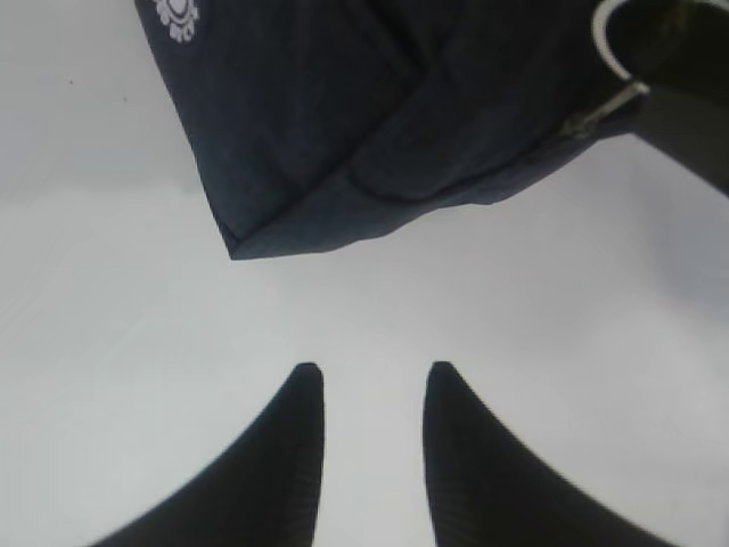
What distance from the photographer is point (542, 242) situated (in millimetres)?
246

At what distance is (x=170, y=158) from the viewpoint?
0.219m

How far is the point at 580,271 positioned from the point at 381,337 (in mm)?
94

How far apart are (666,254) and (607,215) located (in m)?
0.034

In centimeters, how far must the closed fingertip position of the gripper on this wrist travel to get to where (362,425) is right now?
11.9

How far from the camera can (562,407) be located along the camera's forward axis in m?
0.249

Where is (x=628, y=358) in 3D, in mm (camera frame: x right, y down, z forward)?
(119, 46, 254)

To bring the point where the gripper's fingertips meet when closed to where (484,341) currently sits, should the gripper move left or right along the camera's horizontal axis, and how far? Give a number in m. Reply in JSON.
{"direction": "right", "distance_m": 0.049}

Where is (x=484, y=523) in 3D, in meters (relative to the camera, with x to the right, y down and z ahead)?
(0.014, 0.032, 0.068)

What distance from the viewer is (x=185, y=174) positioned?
8.66 inches

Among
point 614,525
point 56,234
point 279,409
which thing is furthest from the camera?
point 56,234

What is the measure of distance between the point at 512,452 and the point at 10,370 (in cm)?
20.0

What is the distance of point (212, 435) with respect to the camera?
0.223 m

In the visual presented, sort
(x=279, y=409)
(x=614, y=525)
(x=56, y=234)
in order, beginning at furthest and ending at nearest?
(x=56, y=234) > (x=279, y=409) > (x=614, y=525)

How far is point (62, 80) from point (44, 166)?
0.109 ft

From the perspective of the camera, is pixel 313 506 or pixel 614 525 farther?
pixel 313 506

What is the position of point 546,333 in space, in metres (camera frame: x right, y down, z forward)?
(0.080, 0.034, 0.247)

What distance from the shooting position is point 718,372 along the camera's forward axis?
0.862 ft

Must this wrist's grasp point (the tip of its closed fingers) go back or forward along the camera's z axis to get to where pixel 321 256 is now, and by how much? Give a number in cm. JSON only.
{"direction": "forward", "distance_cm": 11.0}

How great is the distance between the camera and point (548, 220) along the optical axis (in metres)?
0.246

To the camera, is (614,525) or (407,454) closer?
(614,525)

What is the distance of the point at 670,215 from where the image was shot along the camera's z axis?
10.08 inches

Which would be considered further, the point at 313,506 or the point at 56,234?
the point at 56,234

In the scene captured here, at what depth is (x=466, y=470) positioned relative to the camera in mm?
80

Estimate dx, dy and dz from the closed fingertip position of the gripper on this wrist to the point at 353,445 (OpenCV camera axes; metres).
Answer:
(-0.007, 0.043, 0.113)

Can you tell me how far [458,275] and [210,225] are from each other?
105 millimetres
